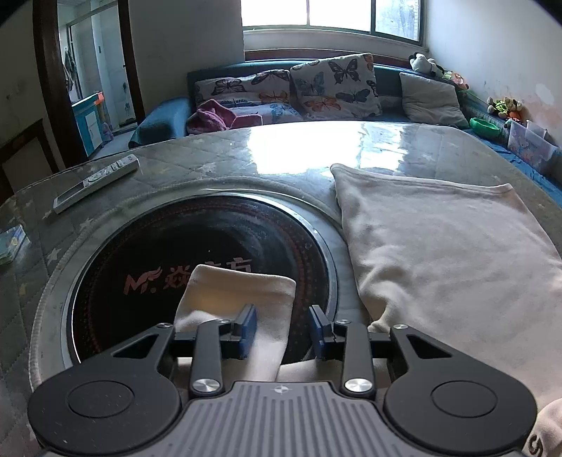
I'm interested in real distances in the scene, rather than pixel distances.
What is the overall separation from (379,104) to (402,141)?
1.544 metres

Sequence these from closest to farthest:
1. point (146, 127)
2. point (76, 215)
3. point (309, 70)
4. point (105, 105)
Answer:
point (76, 215) < point (146, 127) < point (309, 70) < point (105, 105)

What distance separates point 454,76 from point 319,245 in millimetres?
2665

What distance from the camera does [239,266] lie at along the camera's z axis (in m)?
0.210

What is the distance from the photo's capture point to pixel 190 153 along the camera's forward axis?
14.74 inches

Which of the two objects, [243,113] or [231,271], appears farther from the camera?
[243,113]

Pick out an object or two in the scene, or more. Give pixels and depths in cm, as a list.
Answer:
- dark round cooktop (211, 239): 23.3 cm
- cream sweatshirt (439, 246): 20.3 cm
- white remote control (95, 183): 30.9 cm
- quilted table (211, 155): 36.2 cm

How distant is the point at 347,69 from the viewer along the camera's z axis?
1431mm

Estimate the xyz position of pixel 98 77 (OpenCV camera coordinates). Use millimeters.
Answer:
(-2642, -2447, 2421)

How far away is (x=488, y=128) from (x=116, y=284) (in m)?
2.237

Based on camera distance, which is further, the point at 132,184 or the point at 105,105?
the point at 105,105

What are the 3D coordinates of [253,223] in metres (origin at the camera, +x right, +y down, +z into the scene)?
(-0.029, -0.023, 0.248)

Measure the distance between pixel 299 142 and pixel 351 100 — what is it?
148.4cm

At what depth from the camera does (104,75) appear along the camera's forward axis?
2484 millimetres

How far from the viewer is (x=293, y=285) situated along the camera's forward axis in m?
0.179

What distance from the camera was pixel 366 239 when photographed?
0.207 meters

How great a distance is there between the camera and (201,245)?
22.8 centimetres

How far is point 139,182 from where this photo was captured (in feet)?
1.046
